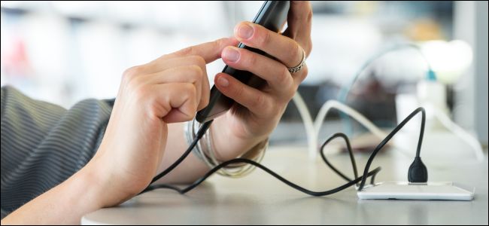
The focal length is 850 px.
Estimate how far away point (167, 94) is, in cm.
76.1
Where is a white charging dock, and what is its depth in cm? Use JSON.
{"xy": [417, 192], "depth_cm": 78.5}
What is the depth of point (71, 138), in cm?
109.8
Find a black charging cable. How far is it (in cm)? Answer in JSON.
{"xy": [413, 171], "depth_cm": 85.9}
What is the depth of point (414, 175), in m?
0.858
